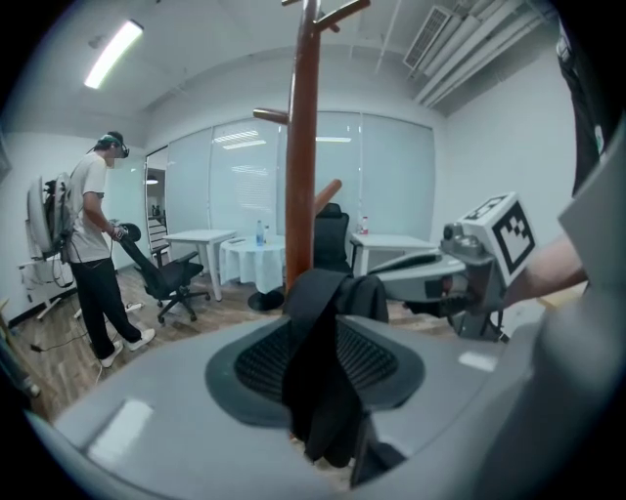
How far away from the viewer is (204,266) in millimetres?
2140

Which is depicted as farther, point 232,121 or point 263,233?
point 232,121

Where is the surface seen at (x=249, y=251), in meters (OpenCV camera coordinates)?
(-0.534, 0.052, 1.144)

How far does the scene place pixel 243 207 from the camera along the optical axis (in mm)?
1930

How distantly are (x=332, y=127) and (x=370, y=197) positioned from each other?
107.8 cm

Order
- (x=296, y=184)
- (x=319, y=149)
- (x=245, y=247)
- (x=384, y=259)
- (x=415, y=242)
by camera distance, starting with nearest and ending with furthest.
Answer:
(x=296, y=184), (x=245, y=247), (x=415, y=242), (x=319, y=149), (x=384, y=259)

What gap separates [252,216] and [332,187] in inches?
78.33

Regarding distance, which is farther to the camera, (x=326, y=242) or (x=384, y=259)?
(x=384, y=259)

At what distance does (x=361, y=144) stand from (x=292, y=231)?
211.0 cm

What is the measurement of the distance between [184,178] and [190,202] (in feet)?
1.486

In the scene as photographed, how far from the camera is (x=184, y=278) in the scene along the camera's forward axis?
110.9 cm

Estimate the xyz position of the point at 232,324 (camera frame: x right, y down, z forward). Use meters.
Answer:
(-0.819, 0.788, 1.241)

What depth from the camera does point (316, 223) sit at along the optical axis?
1720mm

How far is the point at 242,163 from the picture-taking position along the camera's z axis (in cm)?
179.2

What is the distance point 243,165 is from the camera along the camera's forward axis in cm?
179.9

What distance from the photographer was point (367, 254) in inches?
53.77

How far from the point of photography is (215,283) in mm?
1498
